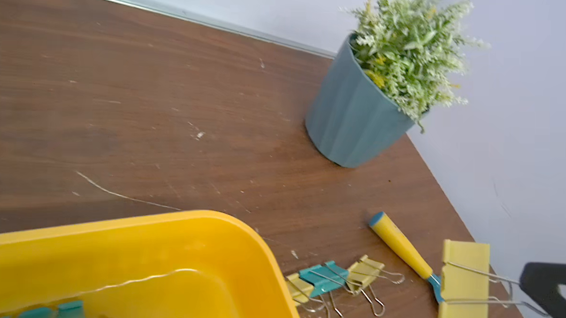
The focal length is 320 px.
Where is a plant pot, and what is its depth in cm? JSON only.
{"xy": [355, 122], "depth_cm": 38.6}
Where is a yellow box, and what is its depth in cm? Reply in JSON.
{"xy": [181, 274], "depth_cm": 26.2}
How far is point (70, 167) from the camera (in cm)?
26.3
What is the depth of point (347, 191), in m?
0.437
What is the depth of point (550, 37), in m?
0.507
